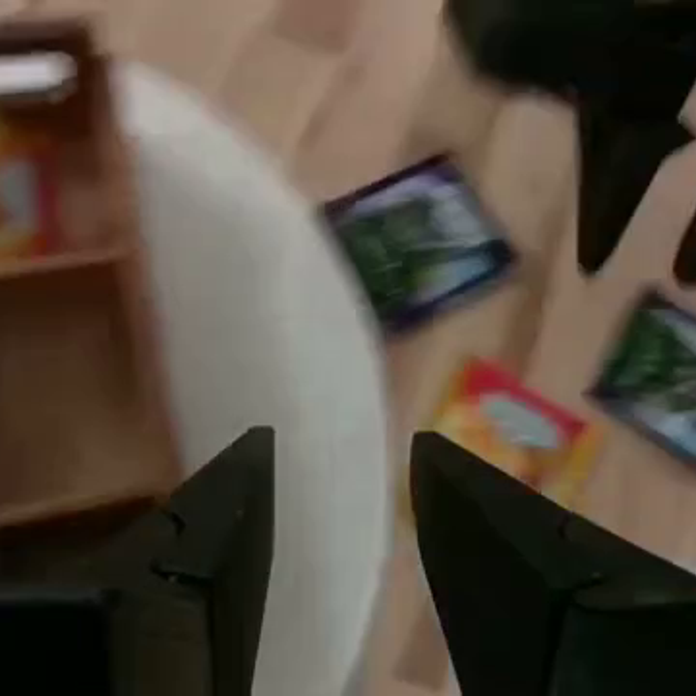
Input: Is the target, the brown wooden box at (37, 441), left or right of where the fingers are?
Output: Left.
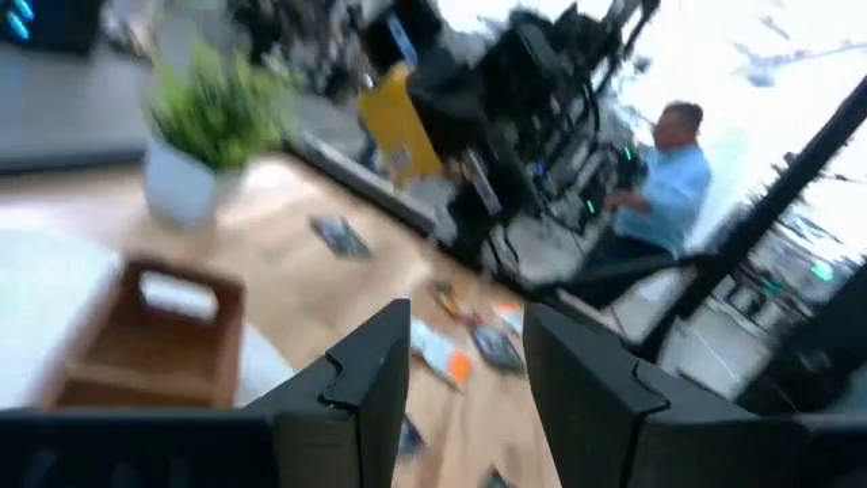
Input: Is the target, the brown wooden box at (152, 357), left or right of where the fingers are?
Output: Left.
